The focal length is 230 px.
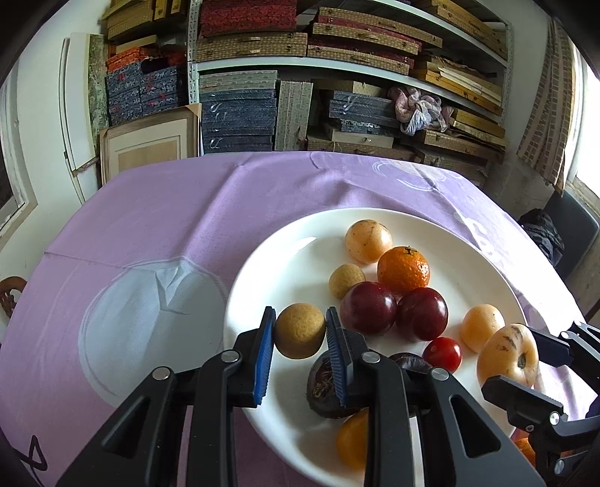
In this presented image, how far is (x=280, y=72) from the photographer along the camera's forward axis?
937mm

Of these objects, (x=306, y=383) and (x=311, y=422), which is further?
(x=306, y=383)

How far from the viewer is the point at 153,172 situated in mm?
395

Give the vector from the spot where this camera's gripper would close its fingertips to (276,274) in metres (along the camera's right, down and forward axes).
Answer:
(-0.019, -0.019, 0.055)

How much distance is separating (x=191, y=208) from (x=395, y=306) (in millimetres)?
279

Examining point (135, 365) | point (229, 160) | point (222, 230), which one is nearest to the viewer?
point (135, 365)

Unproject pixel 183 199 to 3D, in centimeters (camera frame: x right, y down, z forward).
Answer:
(-17.9, -8.5, 31.1)

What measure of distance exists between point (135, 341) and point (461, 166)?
5.230 feet

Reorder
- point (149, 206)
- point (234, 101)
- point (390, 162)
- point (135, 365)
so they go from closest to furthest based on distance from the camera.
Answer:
point (135, 365)
point (149, 206)
point (390, 162)
point (234, 101)

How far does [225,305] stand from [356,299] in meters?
0.107

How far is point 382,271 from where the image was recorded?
0.178 metres

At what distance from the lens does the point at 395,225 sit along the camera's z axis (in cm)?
23.5

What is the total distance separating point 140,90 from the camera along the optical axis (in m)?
0.791

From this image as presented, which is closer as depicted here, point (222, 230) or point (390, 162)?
point (222, 230)

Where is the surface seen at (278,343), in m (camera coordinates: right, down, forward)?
(-0.011, 0.043, 0.107)

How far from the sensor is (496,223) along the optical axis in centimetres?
34.1

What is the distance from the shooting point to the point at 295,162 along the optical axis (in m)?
0.429

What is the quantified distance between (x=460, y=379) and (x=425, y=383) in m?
0.114

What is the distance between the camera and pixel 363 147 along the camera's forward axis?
1.112 metres

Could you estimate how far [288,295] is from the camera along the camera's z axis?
18.2 cm

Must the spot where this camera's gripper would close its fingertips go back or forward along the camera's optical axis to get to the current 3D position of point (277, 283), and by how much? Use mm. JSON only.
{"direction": "forward", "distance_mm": 52}

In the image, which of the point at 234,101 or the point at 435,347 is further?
the point at 234,101

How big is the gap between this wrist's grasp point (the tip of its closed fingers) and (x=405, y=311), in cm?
7.3

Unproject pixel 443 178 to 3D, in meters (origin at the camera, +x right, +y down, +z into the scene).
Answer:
(0.356, -0.191, 0.473)

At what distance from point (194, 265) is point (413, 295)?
19.6cm

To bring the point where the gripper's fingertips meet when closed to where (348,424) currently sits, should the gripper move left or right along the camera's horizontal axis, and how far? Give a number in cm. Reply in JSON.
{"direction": "right", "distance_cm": 2.3}

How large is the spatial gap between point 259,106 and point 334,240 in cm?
107.1
